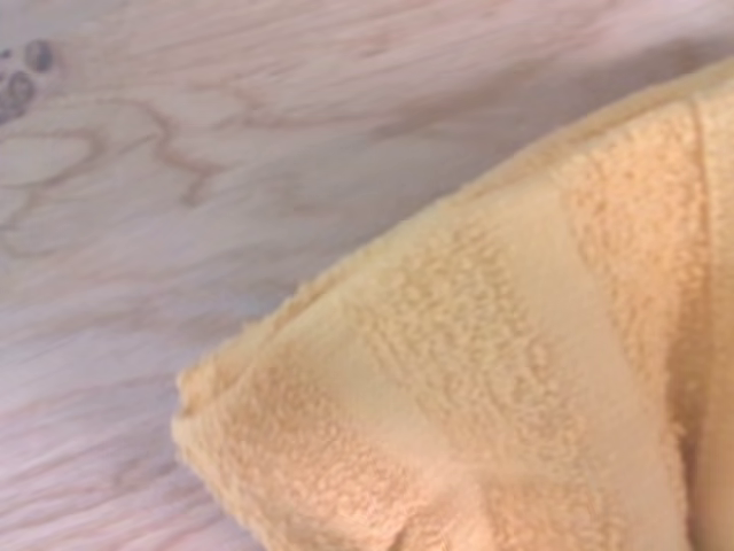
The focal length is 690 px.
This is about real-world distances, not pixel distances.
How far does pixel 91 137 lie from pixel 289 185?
0.156ft

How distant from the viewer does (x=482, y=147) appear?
0.159 m

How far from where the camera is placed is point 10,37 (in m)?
0.163

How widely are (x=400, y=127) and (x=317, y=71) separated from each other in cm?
2.3

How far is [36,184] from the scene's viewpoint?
0.532 feet

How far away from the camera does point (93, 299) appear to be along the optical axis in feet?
0.530

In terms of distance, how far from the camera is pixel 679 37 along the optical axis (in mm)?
159

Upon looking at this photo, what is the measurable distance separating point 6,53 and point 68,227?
44 mm

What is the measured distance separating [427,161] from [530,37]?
37 mm

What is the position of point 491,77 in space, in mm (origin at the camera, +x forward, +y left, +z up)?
(160, -27, 47)

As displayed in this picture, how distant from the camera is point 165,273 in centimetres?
16.1

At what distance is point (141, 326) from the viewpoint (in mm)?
161

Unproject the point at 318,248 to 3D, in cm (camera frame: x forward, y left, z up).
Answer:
(16.0, 1.4, 0.7)

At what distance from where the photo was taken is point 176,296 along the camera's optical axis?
0.161 metres

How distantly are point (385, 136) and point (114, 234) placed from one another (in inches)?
2.66

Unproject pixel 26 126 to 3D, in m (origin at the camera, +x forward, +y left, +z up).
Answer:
(0.162, 0.082, 0.036)

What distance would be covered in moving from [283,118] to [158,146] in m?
0.030

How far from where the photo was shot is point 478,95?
160mm
